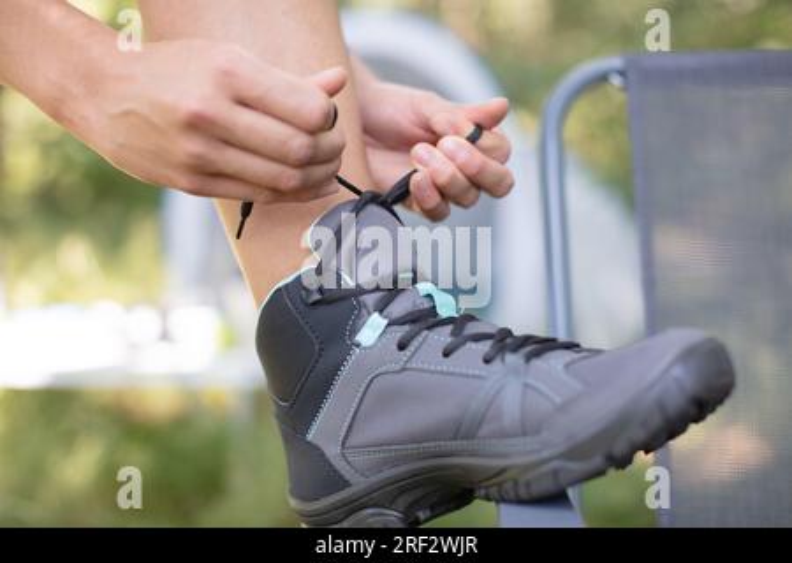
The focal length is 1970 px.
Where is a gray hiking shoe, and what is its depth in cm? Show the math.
Location: (451, 393)
Edges: (264, 368), (711, 410)
Size in pixels = sqrt((711 - 264)^2 + (410 - 368)^2) = 449 px
Physical size: about 26.9 cm
Depth = focal length * physical size / size in pixels = 1970 * 26.9 / 449 = 118.0 cm
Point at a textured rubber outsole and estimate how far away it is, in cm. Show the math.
Location: (546, 468)
Edges: (310, 525), (733, 384)
Size in pixels = sqrt((733 - 310)^2 + (525 - 384)^2) = 446 px
Physical size: about 25.2 cm
Depth = focal length * physical size / size in pixels = 1970 * 25.2 / 446 = 111.3 cm
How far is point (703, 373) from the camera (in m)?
1.08
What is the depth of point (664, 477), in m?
1.48
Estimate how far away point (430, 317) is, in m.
1.21
